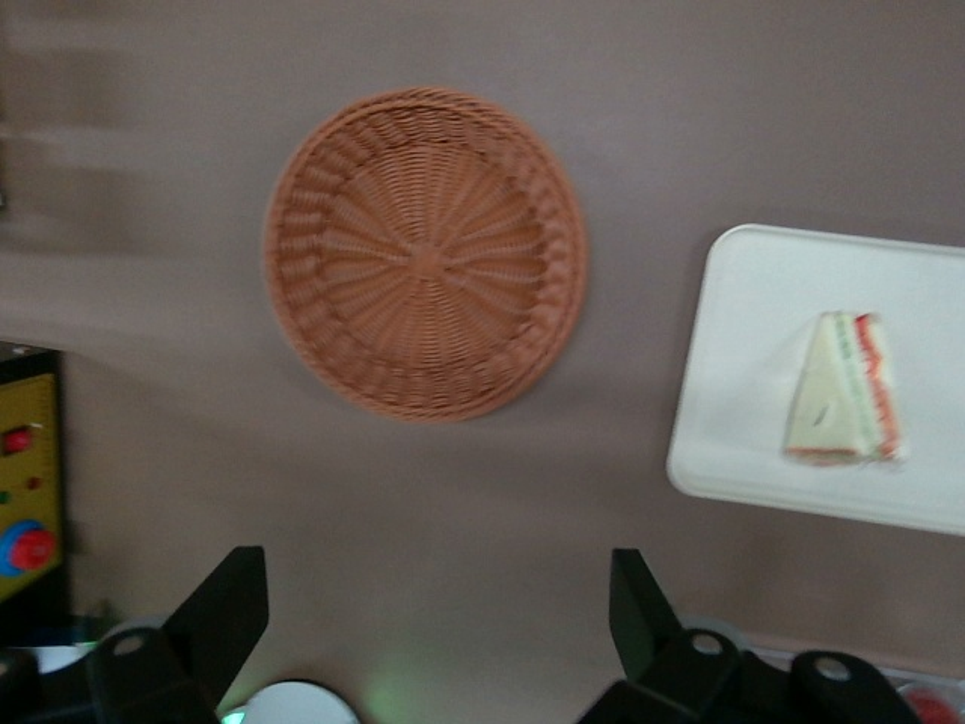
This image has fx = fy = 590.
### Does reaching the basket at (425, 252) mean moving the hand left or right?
left

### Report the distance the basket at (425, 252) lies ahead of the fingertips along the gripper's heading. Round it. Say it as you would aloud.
sixteen inches

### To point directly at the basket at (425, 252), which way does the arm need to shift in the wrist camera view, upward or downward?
up

